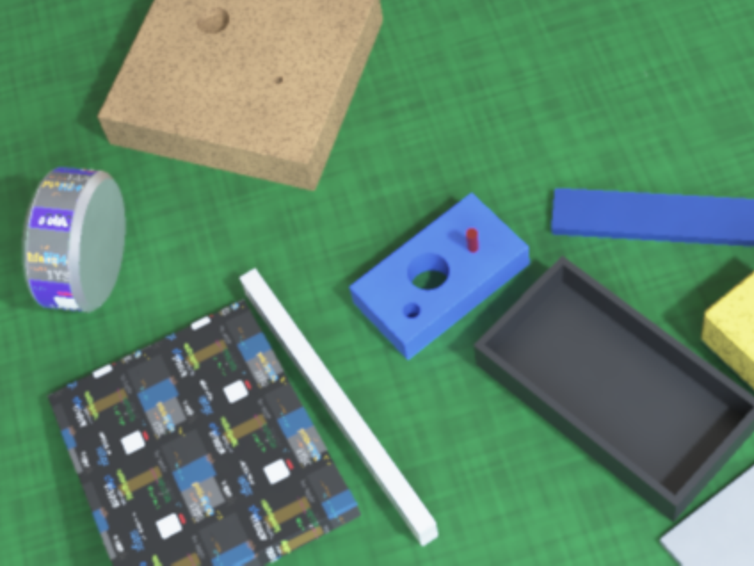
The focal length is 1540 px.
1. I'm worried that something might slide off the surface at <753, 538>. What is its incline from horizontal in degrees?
approx. 0°
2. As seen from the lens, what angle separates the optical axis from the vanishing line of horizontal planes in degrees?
approx. 61°
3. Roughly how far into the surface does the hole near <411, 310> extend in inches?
approx. 0.5 in
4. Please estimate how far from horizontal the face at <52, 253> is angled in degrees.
approx. 40°
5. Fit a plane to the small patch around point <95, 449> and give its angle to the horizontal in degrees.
approx. 14°
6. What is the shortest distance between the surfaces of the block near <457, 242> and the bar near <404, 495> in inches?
approx. 1.6 in
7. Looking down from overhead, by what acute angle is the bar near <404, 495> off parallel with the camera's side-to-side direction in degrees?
approx. 57°
